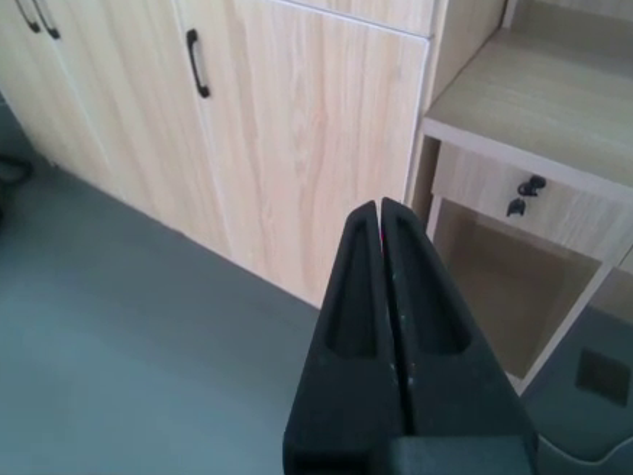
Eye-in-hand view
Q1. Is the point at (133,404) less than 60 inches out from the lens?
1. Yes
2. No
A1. 1.

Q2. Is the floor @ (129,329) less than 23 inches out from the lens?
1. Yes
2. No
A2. 2.

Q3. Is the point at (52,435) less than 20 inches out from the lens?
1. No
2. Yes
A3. 1.

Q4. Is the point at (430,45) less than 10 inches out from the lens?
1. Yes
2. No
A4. 2.

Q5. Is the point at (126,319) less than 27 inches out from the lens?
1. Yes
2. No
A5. 2.

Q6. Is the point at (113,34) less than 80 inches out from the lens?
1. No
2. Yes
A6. 2.

